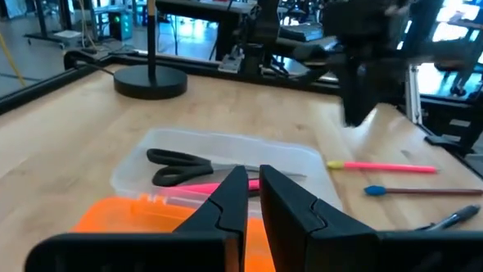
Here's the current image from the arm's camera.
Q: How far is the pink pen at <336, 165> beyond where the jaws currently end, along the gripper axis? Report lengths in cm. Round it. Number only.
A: 25
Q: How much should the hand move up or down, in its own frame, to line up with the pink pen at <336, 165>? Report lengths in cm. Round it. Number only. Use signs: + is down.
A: 13
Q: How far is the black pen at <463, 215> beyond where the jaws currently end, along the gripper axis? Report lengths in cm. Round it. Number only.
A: 16
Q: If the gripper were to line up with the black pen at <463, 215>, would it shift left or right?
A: right
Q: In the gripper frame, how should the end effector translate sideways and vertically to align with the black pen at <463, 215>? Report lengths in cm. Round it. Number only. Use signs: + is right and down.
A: [27, 15]
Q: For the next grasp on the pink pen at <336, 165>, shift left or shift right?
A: right
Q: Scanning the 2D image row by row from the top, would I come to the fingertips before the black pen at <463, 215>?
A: yes
